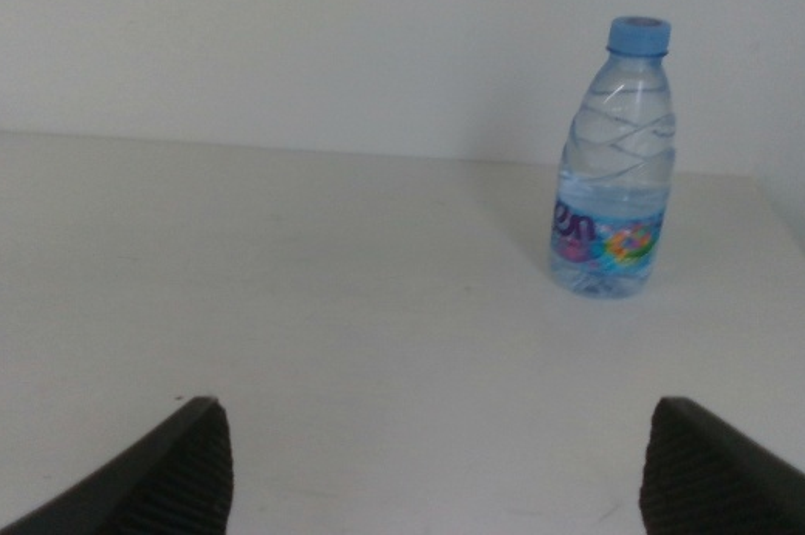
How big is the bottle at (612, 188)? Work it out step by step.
Real size ≈ 16.3 cm
Opposite edges: (598, 295), (637, 17)
Apparent size = √((637 − 598)² + (295 − 17)²) = 281 px
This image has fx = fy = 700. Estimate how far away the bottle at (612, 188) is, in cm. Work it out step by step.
Depth = focal length × real size / apparent size = 700 × 16.3 / 281 = 40.6 cm
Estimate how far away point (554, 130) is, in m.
0.609
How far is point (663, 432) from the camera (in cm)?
10.9
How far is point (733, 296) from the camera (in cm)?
44.5
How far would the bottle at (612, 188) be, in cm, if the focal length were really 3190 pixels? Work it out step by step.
Depth = focal length × real size / apparent size = 3190 × 16.3 / 281 = 185.0 cm
